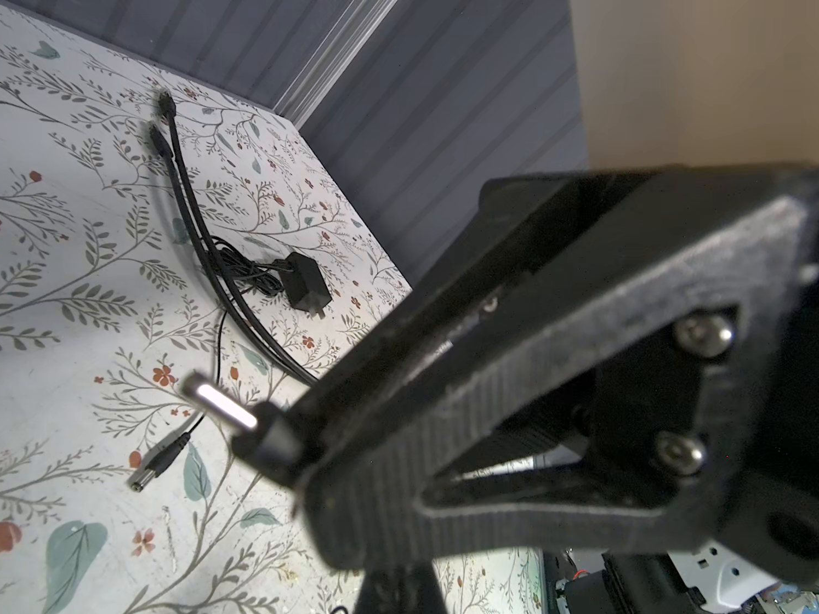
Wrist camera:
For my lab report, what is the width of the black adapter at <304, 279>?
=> 40 mm.
